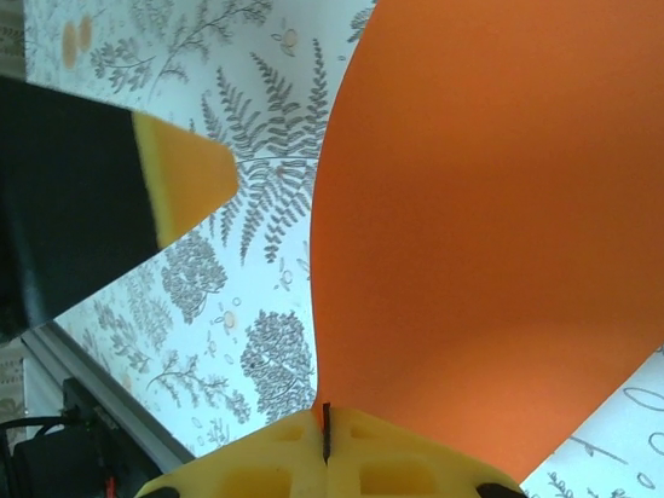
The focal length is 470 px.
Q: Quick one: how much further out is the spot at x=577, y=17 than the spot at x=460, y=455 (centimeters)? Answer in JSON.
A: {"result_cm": 4.2}
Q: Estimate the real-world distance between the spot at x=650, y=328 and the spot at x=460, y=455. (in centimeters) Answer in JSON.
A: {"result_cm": 7.6}
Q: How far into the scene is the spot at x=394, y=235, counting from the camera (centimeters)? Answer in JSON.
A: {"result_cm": 14.0}
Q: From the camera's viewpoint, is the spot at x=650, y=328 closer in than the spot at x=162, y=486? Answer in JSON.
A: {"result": false}
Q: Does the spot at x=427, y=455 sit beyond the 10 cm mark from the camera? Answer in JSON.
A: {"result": false}
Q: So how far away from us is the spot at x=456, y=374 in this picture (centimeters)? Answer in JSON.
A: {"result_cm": 13.5}
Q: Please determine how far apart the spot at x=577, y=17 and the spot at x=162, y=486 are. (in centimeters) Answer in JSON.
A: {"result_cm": 12.9}
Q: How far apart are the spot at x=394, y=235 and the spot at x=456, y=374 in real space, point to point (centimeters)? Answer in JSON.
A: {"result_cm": 4.4}
